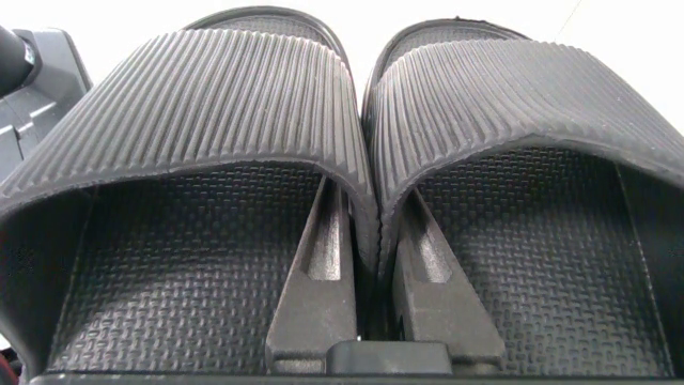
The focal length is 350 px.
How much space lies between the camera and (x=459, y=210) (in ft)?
0.349

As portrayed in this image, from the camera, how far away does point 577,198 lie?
0.360 feet

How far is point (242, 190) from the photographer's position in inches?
4.04

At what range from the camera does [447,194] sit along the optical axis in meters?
0.107

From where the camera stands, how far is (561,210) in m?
0.108

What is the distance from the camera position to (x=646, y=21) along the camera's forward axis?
38.9cm

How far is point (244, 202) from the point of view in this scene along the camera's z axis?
0.101 meters

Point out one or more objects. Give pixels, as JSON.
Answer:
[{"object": "black slippers", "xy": [214, 118]}]

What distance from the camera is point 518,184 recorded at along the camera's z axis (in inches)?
4.48
